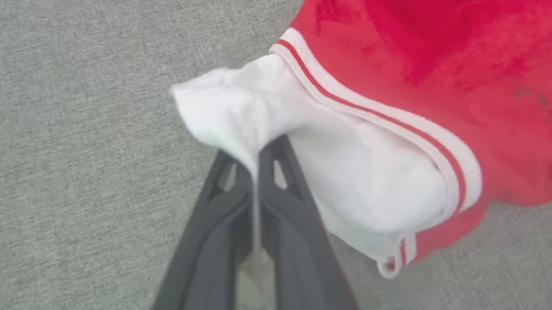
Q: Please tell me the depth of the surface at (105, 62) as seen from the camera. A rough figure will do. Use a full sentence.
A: In this image, the depth of the surface at (105, 62) is roughly 20 cm.
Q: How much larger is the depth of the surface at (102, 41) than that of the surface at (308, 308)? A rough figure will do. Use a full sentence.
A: The offset in depth of the surface at (102, 41) relative to the surface at (308, 308) is 14 cm.
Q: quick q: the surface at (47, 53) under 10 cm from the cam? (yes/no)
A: No.
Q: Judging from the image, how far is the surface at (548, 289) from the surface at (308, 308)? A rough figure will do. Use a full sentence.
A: The surface at (308, 308) lies at a distance from the surface at (548, 289) of about 17 cm.
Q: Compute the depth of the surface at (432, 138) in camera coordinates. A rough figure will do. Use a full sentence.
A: Seen from the camera, the surface at (432, 138) lies at a depth of 14 cm.
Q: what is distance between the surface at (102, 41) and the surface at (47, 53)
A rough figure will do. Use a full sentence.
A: The distance of the surface at (102, 41) from the surface at (47, 53) is about 3 cm.
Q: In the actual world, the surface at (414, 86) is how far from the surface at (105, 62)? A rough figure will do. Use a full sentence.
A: From the surface at (414, 86) to the surface at (105, 62) it is 15 cm.
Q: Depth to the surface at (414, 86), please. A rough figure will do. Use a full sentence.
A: The estimated depth of the surface at (414, 86) from the camera is 18 cm.
